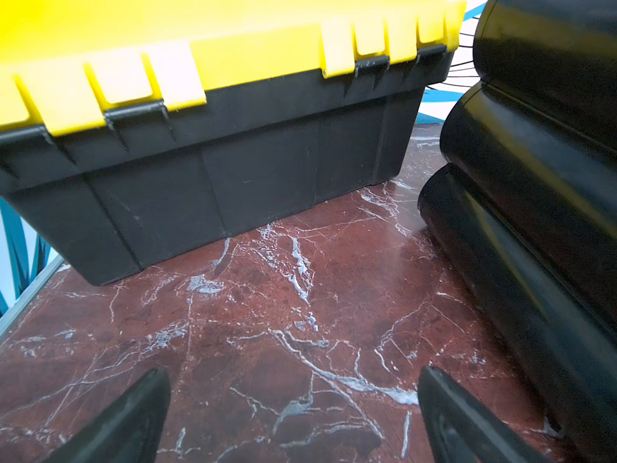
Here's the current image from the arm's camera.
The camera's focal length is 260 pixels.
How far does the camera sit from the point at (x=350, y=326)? approx. 20 cm
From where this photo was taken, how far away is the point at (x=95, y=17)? approx. 12 cm
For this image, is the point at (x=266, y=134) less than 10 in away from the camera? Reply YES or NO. YES
